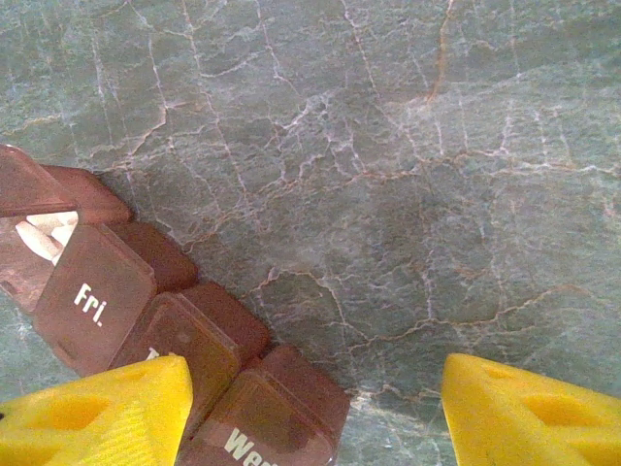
3D distance between point x=114, y=396 and point x=423, y=32 = 4 inches
3D distance between point x=299, y=383 and point x=529, y=131 = 3 inches
dist point x=196, y=373 to point x=357, y=445 = 2 inches
point x=348, y=209 depth (from camera) = 4 inches
deeper object, point x=114, y=396 vs point x=357, y=445 = point x=357, y=445
